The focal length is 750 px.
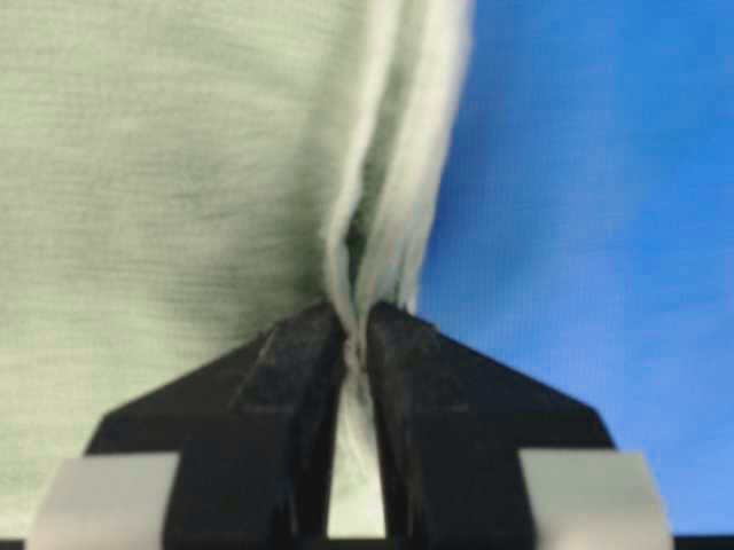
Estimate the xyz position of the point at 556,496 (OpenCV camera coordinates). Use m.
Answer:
(0.020, 0.022, 0.078)

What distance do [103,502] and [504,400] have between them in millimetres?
48

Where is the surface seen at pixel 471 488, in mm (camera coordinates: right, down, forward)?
(11, 21, 78)

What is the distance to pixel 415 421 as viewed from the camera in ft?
0.283

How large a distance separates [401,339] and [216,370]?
3.0 cm

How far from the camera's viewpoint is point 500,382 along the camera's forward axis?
0.100 metres

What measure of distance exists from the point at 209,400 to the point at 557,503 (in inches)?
1.66

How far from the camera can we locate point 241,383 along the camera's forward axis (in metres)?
0.098

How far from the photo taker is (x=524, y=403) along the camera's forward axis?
9.1cm

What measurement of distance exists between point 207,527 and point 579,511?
3.8 centimetres

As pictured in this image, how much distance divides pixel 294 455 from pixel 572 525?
0.099 feet

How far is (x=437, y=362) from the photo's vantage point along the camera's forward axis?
107 mm

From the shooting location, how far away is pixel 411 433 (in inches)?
3.50

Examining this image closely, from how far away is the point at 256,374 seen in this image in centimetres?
10.2

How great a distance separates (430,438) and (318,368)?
0.089 ft

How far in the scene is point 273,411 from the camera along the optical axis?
9.0cm

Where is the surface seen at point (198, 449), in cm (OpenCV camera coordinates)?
(-1.8, 1.8, 8.0)

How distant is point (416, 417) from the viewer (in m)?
0.087
